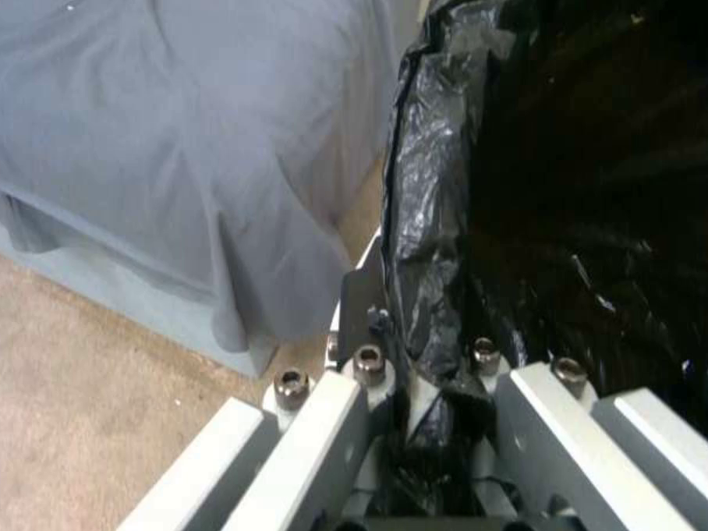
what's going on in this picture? a gripper with pale bars and metal bolts is at a crinkled piece of shiny black plastic, with something draped in grey cloth standing on a beige floor nearby.
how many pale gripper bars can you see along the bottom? four
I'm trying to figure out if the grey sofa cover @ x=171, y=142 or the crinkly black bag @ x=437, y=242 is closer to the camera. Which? crinkly black bag
